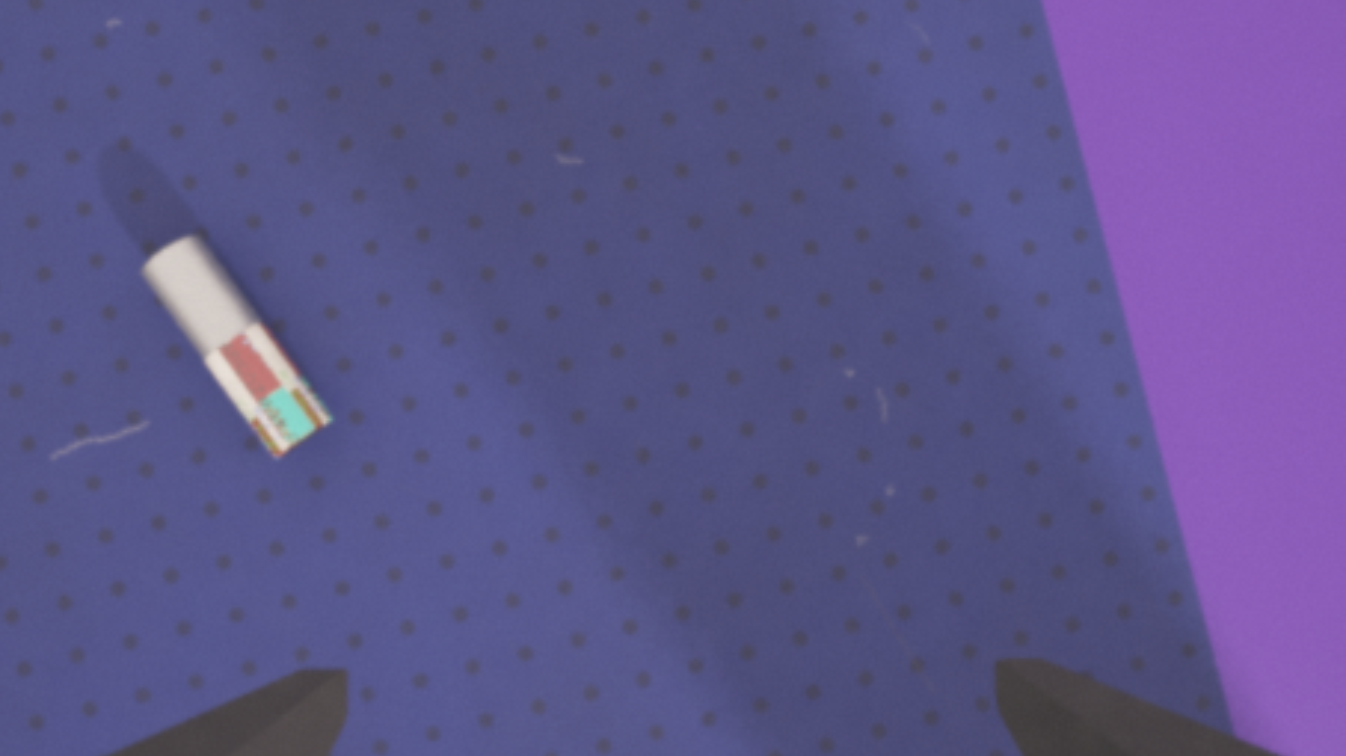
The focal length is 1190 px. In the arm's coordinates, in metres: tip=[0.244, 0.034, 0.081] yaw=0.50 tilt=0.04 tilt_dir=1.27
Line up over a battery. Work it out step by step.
Battery: at (235, 345)
Spot straight below the gripper: (651, 520)
Gap right in the picture ≈ -0.088 m
Gap up in the picture ≈ 0.042 m
Picture right, in the arm's axes = (cos(yaw), sin(yaw)) = (cos(0.50), sin(0.50)) = (0.878, 0.479)
Picture up, in the arm's axes = (-sin(yaw), cos(yaw)) = (-0.479, 0.878)
Move = gap right · picture right + gap up · picture up = -0.088 · (0.878, 0.479) + 0.042 · (-0.479, 0.878) = (-0.097, -0.005) m
New position = tip + move = (0.244, 0.034) + (-0.097, -0.005) = (0.147, 0.029) m
Distance to move = √((-0.097)² + (-0.005)²) = 0.097 m
Lined up to begin with (within 0.02 m)? 0.097 ≥ 0.02, so no
